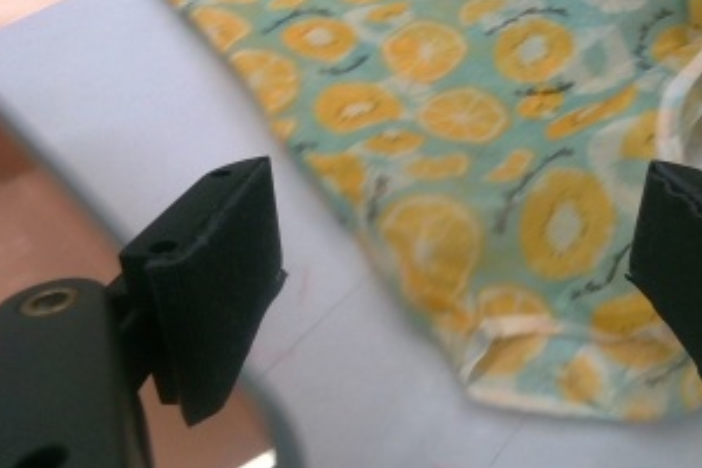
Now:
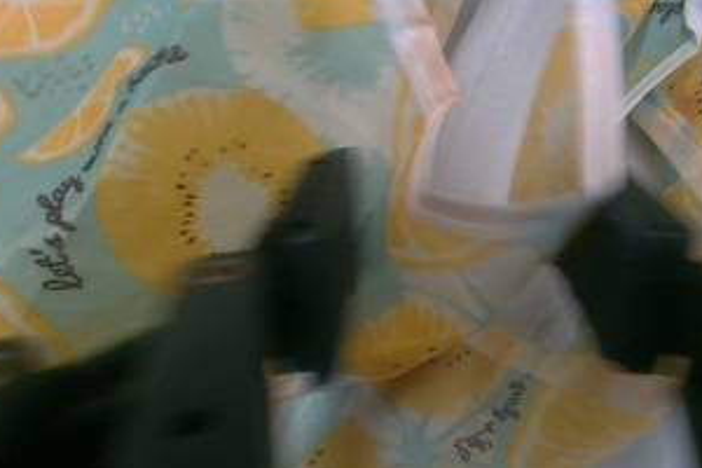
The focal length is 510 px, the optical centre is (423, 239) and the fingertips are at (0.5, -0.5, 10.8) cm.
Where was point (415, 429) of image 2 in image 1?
[620, 370]
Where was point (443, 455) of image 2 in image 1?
[637, 386]
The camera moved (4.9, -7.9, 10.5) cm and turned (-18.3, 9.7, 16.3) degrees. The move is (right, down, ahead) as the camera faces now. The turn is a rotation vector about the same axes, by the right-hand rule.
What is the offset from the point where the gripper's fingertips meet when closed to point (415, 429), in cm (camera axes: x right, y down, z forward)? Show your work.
Match in image 1: (620, 370)
Lens distortion: small
With the camera's turn undone = (620, 370) rotated by (18.3, -9.7, -16.3) degrees = (529, 159)
Shift in y = 159 - 429 = -270 px
Pixels from centre = 159 - 239 = -80 px
Depth = (focal length × move down - pixels from centre × move ahead) / shift = (510 × (-7.9) - (-80) × 10.5) / (-270) = (-4029 - (-840)) / (-270) = -3189 / (-270) = 11.8 cm
Right of the camera = (x - centre x) × depth / focal length = (415 - 423) × 11.8 / 510 = -0.2 cm
Down from the camera = (y - centre y) × depth / focal length = (429 - 239) × 11.8 / 510 = 4.4 cm
Offset = (right, down, depth) - fingertips = (-0.2, 4.4, 11.8) - (0.5, -0.5, 10.8) = (-0.7, 4.9, 1.0) cm
Between the fingers? no
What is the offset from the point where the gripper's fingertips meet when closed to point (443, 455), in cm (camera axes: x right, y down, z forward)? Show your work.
Match in image 1: (637, 386)
Lens distortion: small
With the camera's turn undone = (637, 386) rotated by (18.3, -9.7, -16.3) degrees = (546, 169)
Shift in y = 169 - 455 = -286 px
Pixels from centre = 169 - 239 = -70 px
Depth = (focal length × move down - pixels from centre × move ahead) / shift = (510 × (-7.9) - (-70) × 10.5) / (-286) = (-4029 - (-735)) / (-286) = -3294 / (-286) = 11.5 cm
Right of the camera = (x - centre x) × depth / focal length = (443 - 423) × 11.5 / 510 = 0.5 cm
Down from the camera = (y - centre y) × depth / focal length = (455 - 239) × 11.5 / 510 = 4.9 cm
Offset = (right, down, depth) - fingertips = (0.5, 4.9, 11.5) - (0.5, -0.5, 10.8) = (0.0, 5.4, 0.7) cm
Between the fingers? no
